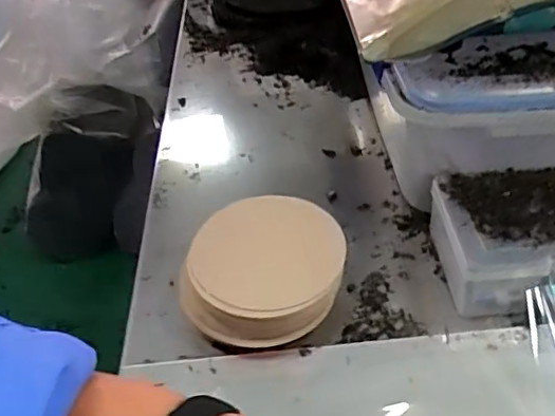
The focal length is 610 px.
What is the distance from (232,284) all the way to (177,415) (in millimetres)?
219

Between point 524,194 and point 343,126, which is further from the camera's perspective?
point 343,126

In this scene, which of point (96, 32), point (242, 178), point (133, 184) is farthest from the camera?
point (133, 184)

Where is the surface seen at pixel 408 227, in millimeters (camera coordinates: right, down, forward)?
(142, 21, 658)

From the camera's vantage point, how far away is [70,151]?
1.35 meters

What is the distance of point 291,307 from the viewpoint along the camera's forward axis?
0.51 metres

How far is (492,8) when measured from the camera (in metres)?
0.53

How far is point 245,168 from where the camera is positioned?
0.76 m

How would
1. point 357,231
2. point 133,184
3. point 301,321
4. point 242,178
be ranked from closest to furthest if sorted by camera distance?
point 301,321
point 357,231
point 242,178
point 133,184

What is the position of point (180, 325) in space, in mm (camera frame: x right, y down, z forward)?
(-92, 111, 577)

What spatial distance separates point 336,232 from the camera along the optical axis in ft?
1.80

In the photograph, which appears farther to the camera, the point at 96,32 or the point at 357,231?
the point at 96,32

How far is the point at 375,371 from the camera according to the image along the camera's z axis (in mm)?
529

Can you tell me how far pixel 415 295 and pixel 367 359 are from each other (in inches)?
3.50

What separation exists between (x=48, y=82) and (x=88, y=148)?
0.515ft

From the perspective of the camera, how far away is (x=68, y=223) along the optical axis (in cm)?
152.5

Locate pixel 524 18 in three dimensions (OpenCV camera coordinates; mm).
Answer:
(230, -176, 565)

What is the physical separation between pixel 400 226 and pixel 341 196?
78mm

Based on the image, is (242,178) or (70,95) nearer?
(242,178)

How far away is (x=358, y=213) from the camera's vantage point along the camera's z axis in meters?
0.69

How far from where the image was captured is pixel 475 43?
618mm

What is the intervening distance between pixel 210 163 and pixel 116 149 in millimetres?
615

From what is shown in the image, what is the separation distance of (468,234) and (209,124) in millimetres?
401
